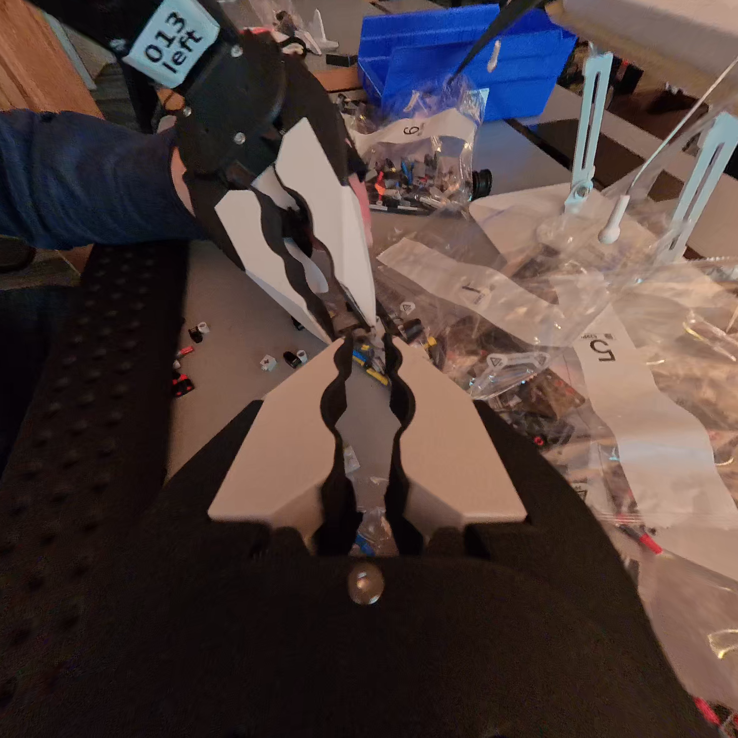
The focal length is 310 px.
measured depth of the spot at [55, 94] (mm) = 503
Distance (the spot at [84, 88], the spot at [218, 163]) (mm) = 743
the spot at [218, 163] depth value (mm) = 161
